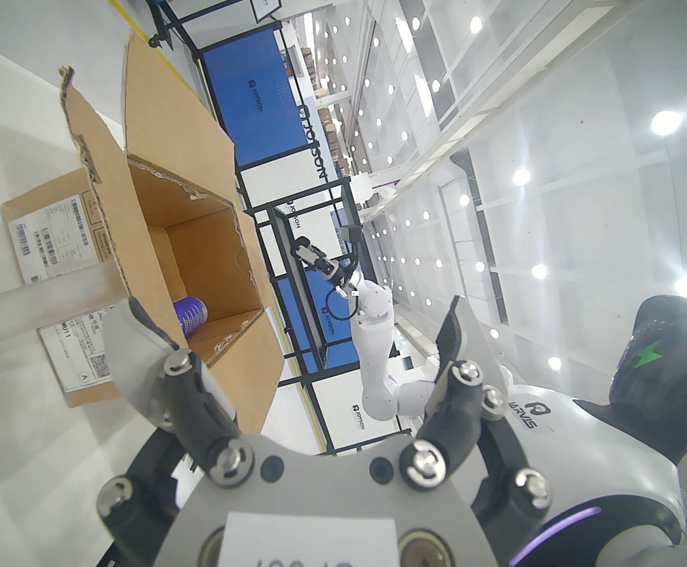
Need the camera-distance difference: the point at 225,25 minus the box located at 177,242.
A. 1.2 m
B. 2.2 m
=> B
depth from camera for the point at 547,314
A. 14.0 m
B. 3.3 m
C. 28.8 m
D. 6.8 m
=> B
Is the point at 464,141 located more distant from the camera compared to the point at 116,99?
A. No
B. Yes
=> B
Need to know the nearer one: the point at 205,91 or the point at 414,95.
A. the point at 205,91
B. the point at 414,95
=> A
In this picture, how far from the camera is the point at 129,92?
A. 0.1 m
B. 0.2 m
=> B
